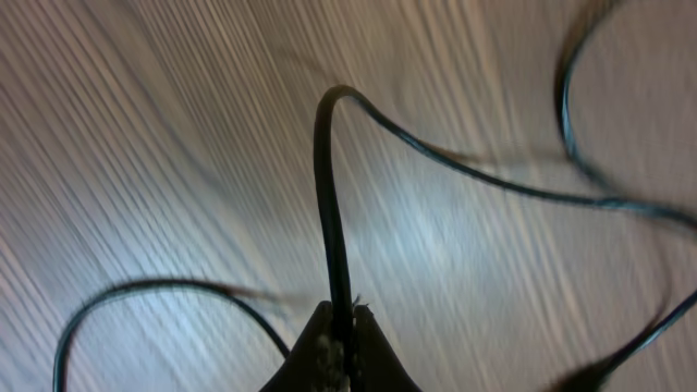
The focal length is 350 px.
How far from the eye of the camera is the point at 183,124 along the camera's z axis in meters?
0.188

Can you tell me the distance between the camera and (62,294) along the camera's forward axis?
20.1 cm

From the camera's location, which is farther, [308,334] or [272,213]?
[272,213]

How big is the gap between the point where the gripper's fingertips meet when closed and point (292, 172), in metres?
0.115

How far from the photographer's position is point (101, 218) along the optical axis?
7.66 inches

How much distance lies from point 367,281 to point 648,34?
20.9 centimetres

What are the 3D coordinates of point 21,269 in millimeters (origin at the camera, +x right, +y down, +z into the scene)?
(-185, 41, 197)

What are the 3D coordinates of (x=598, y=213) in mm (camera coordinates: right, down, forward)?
(150, 10, 211)

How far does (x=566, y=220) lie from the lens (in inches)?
8.29

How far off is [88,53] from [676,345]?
1.286 ft

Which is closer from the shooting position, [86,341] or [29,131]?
[29,131]

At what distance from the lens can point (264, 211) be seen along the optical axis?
199 millimetres

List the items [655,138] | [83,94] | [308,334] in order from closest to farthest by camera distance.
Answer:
1. [308,334]
2. [83,94]
3. [655,138]

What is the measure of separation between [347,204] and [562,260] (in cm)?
13.7

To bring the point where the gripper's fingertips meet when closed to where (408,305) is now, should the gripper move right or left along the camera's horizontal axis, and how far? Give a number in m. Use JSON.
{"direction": "right", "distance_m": 0.037}

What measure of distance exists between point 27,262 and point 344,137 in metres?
0.191

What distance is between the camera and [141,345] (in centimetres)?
21.0

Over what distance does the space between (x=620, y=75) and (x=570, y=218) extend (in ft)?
0.278

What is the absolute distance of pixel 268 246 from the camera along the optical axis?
203 millimetres

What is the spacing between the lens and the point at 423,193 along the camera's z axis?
0.202 meters

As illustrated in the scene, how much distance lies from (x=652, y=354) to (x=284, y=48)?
0.983 ft

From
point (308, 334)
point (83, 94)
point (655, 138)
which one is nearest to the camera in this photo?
point (308, 334)

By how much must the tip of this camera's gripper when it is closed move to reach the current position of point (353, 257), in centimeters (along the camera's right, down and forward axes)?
(0.3, 0.2, 11.2)

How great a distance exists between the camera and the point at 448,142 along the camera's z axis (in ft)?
0.649

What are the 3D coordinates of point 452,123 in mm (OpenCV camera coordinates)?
(57, -41, 196)

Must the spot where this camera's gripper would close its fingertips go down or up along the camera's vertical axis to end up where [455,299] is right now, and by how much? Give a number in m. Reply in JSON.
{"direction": "down", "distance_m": 0.029}
